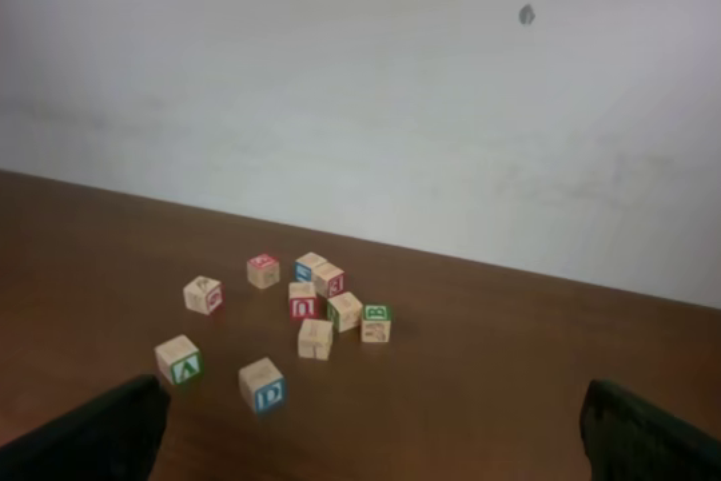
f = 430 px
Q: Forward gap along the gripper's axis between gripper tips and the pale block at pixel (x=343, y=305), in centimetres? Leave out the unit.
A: 34.4
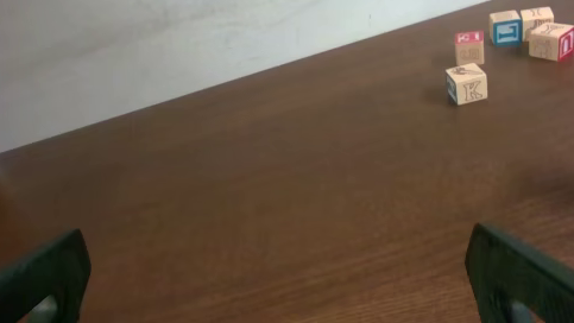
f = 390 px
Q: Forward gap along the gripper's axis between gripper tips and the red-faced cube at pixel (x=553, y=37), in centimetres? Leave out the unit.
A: 32.6
